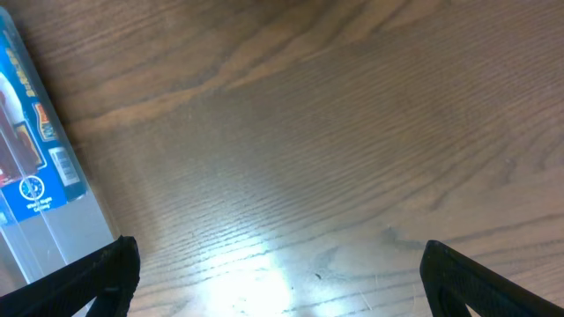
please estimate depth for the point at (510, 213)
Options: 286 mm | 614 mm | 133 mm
286 mm

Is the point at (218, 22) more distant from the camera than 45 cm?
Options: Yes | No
No

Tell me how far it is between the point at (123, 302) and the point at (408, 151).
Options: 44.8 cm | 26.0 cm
26.0 cm

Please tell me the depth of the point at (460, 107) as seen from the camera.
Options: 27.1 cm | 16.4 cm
27.1 cm

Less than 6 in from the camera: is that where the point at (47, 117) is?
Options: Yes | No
No

